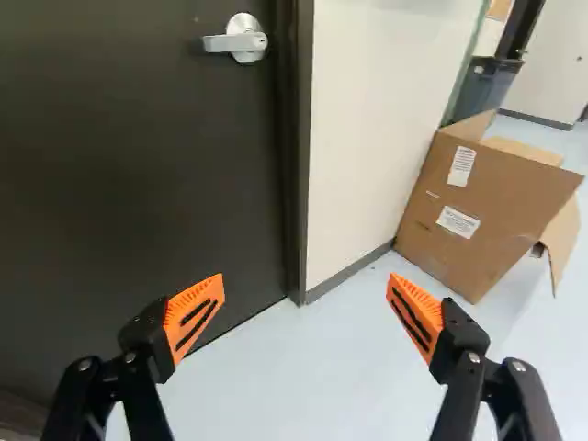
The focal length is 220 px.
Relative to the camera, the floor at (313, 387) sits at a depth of 76.1 centimeters.
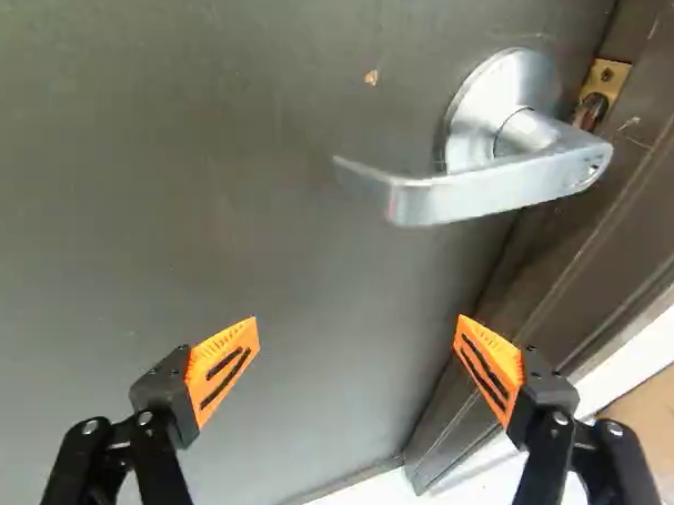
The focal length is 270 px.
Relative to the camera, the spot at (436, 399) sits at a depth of 45.9 centimeters.
